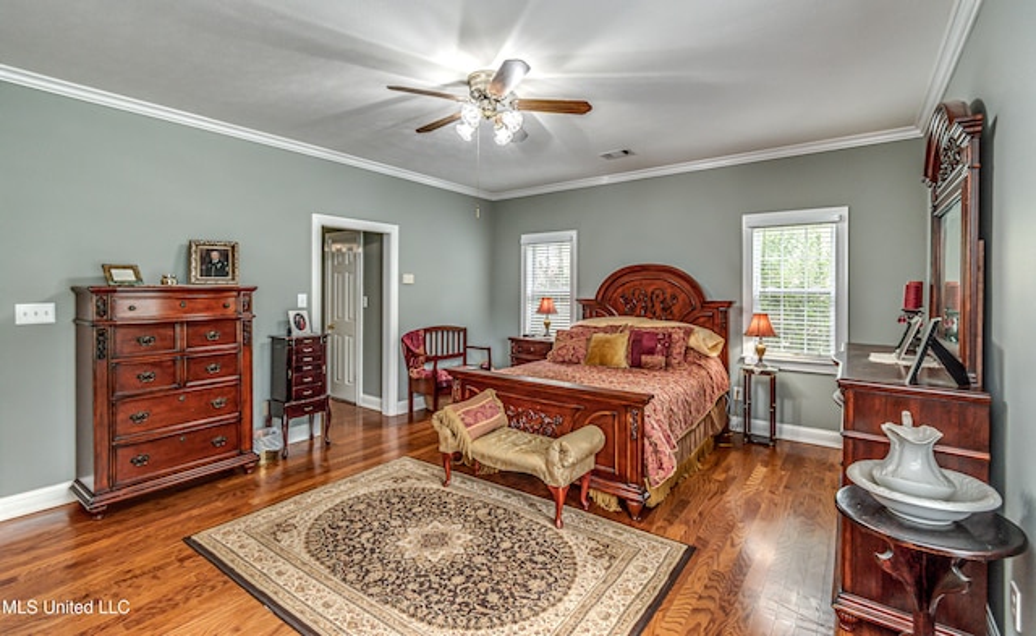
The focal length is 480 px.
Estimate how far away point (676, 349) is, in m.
4.36
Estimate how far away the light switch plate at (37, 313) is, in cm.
310.9
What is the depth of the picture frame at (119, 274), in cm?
336.2
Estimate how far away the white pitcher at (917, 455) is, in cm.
160.8
